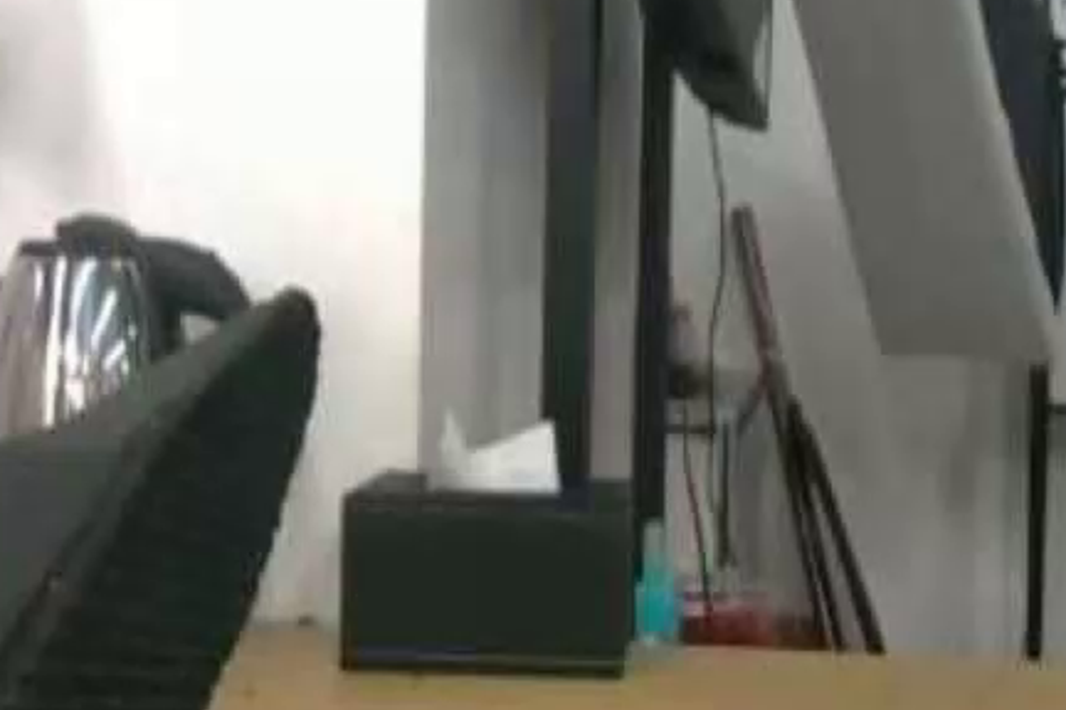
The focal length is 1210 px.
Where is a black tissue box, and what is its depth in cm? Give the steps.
Pixel: (462, 578)
Edge pixels: (344, 570), (633, 579)
Apparent size = √((633 - 344)² + (579 - 570)²) = 289 px
Physical size ≈ 20.2 cm
Distance from the camera = focal length × physical size / apparent size = 1210 × 20.2 / 289 = 84.6 cm
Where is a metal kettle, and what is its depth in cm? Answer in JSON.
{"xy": [92, 301], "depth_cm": 85.6}
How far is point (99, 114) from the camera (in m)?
0.98
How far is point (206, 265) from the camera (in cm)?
89.6
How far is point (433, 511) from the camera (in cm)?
84.3
